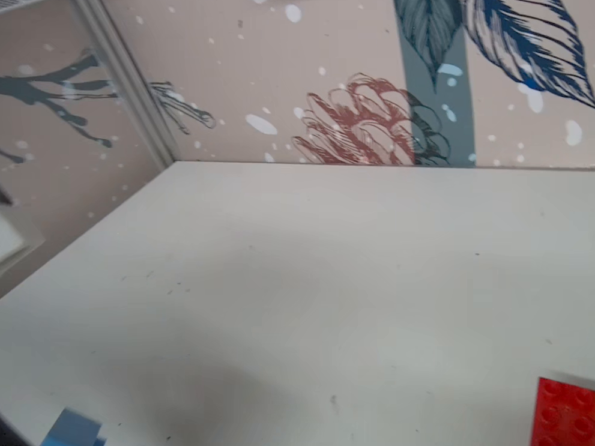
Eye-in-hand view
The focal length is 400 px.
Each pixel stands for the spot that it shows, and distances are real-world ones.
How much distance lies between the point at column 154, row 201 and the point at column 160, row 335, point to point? 32.6 cm.
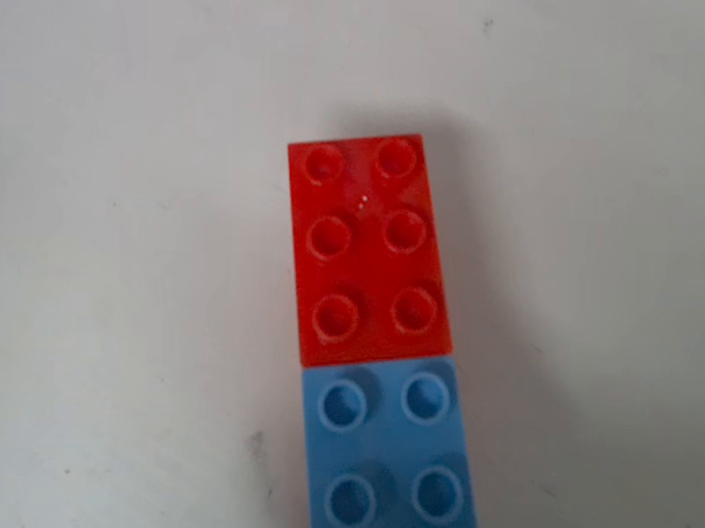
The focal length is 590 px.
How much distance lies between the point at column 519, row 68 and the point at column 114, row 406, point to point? 15.3 cm.
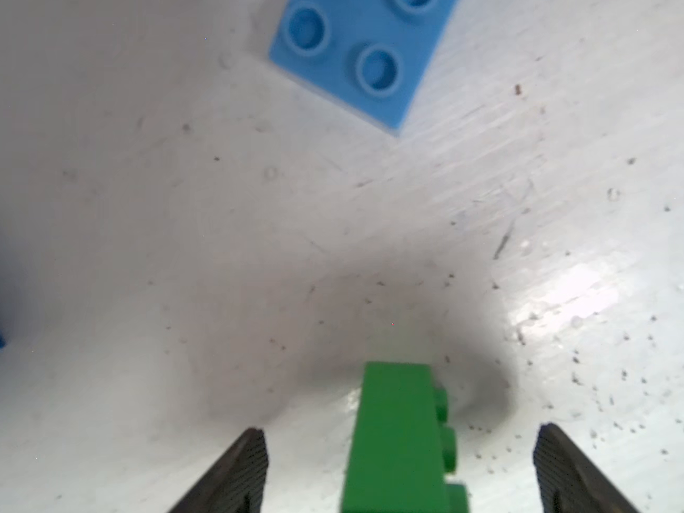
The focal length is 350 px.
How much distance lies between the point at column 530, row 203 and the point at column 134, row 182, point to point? 10.9 cm.
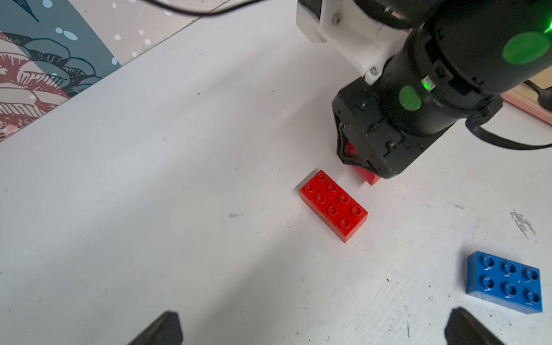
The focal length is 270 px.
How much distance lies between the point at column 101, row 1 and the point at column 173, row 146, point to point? 25.8 cm.
